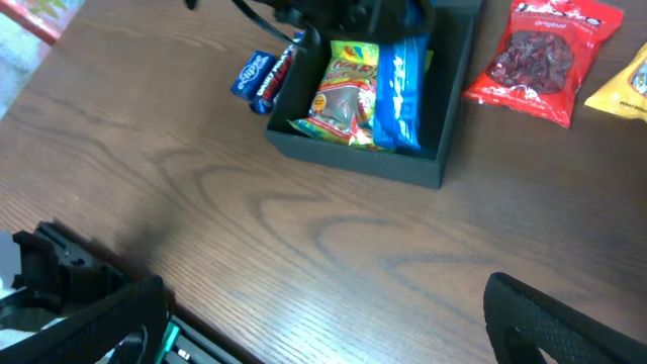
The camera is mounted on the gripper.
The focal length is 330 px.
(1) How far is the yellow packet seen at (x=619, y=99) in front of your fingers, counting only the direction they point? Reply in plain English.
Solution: Along the gripper's pointing direction, the yellow packet seen at (x=619, y=99) lies ahead of the fingertips by 26.3 centimeters.
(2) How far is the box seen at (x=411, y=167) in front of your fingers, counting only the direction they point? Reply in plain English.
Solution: Along the gripper's pointing direction, the box seen at (x=411, y=167) lies ahead of the fingertips by 23.3 centimeters.
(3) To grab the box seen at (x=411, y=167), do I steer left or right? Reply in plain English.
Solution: The box seen at (x=411, y=167) lies to the gripper's right.
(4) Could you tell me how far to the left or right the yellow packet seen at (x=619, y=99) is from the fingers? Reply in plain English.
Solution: The left/right displacement of the yellow packet seen at (x=619, y=99) relative to the tool tip is 30.0 centimeters right.
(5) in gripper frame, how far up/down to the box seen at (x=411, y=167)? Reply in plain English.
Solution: The up/down offset of the box seen at (x=411, y=167) from the tool axis, in gripper coordinates, is 5.3 centimeters down.
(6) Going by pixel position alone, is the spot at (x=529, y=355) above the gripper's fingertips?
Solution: No.
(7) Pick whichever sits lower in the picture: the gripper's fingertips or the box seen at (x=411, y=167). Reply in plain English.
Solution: In the picture, the gripper's fingertips appear lower than the box seen at (x=411, y=167).
